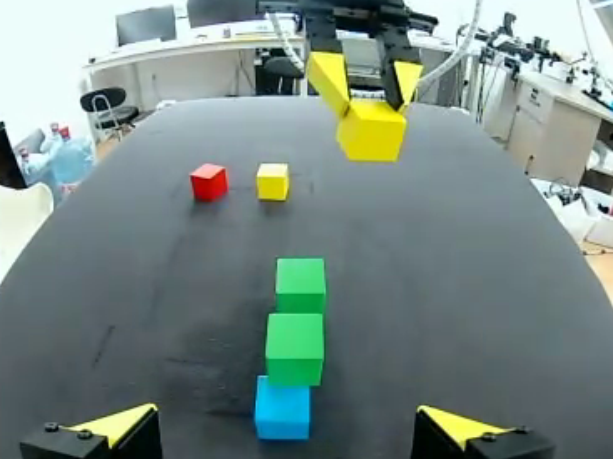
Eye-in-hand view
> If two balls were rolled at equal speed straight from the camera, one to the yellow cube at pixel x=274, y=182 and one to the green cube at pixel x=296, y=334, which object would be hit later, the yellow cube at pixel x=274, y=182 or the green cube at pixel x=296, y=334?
The yellow cube.
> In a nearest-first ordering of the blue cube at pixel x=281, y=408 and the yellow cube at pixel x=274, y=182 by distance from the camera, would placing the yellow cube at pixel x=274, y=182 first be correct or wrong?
Wrong.
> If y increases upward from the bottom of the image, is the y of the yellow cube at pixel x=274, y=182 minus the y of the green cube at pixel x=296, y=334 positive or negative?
Positive.
